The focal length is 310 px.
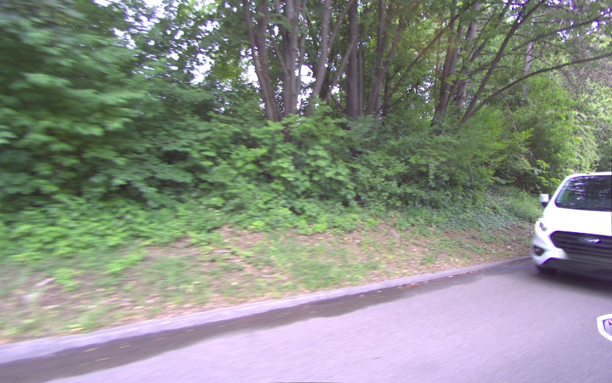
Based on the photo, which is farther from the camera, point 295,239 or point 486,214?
point 486,214

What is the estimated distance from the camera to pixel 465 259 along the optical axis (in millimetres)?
6675

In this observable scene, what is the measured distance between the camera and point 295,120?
6379mm

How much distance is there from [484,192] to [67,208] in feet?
38.1

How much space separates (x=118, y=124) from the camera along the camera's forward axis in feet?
13.5

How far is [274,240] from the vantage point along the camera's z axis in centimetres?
550

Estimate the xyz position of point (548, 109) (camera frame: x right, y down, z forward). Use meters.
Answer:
(10.25, -3.43, 13.39)

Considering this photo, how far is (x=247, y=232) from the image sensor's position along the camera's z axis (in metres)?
5.68

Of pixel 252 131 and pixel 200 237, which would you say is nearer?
pixel 200 237

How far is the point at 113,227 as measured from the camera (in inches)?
187

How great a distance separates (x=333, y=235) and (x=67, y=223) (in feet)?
14.4

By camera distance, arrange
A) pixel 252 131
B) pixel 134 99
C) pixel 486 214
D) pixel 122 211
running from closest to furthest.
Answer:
pixel 134 99, pixel 122 211, pixel 252 131, pixel 486 214

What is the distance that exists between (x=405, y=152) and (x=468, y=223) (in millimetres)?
2620

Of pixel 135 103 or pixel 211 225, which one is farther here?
pixel 211 225

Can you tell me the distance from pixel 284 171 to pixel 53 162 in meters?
3.75

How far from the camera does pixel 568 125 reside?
12.9 metres

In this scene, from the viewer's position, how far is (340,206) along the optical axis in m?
7.43

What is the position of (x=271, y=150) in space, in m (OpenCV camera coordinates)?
(-0.81, -0.89, 6.78)

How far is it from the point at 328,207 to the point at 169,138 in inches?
142

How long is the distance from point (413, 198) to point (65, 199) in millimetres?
7645

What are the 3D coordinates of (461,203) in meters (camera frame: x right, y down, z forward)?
(4.73, 0.29, 9.67)

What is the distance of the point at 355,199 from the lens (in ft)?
27.1

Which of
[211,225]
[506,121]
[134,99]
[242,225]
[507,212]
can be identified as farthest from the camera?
[506,121]
